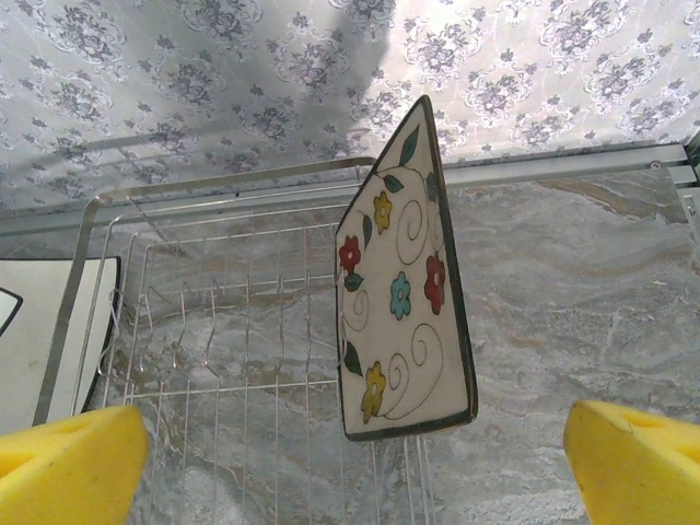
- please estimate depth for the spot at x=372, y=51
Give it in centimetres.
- 37.1 centimetres or so.
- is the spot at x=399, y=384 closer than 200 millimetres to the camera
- No.
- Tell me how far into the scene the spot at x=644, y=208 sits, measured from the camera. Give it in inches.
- Approximately 18.0 inches.
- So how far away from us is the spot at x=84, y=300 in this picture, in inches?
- Roughly 19.9 inches.
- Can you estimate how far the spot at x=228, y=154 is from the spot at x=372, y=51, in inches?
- Best guess: 8.3 inches.
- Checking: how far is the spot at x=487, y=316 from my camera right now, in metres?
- It's roughly 0.437 metres from the lens.
